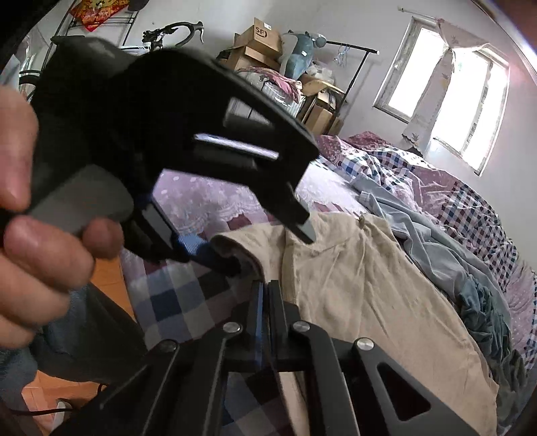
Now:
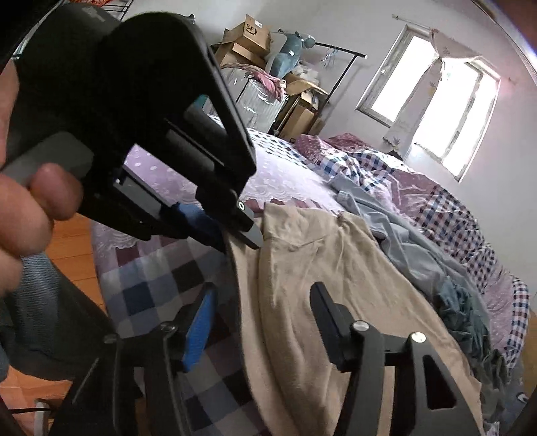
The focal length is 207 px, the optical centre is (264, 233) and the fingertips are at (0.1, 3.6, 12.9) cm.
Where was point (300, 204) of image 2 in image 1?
[322, 208]
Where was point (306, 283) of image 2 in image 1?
[327, 287]
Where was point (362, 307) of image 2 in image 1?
[382, 310]
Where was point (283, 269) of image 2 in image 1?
[304, 274]
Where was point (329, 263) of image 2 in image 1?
[350, 267]
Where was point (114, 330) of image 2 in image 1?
[142, 334]
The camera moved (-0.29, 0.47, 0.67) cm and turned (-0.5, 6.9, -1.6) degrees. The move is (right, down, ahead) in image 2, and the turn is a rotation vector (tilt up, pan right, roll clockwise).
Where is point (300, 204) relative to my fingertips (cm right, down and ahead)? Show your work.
In image 1: (322, 208)
Lens distortion: small
Without the rotation = (322, 208) rotated by (0.5, -6.9, 1.6) degrees = (297, 208)
Disparity in y = 208 - 204 = 4 px, too small to triangulate
Depth by eye: about 29.8 cm
Right of the camera = (x - centre x) * depth / focal length = (300 - 264) * 29.8 / 207 = 5.2 cm
Down from the camera = (y - centre y) * depth / focal length = (204 - 233) * 29.8 / 207 = -4.2 cm
Offset = (right, down, depth) - fingertips = (5.2, -4.2, 29.8) - (0.1, 3.6, 12.9) = (5.1, -7.8, 16.9) cm
Between the fingers? no
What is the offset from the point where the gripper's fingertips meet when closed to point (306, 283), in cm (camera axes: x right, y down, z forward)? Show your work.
In image 1: (327, 287)
Lens distortion: small
Without the rotation = (327, 287) rotated by (0.5, -6.9, 1.6) degrees = (299, 285)
Disparity in x = 299 - 306 = -7 px, too small to triangulate
Depth by eye: about 18.1 cm
Right of the camera = (x - centre x) * depth / focal length = (306 - 264) * 18.1 / 207 = 3.7 cm
Down from the camera = (y - centre y) * depth / focal length = (283 - 233) * 18.1 / 207 = 4.4 cm
Offset = (right, down, depth) - fingertips = (3.7, 4.4, 18.1) - (0.1, 3.6, 12.9) = (3.6, 0.8, 5.2) cm
Between the fingers? no
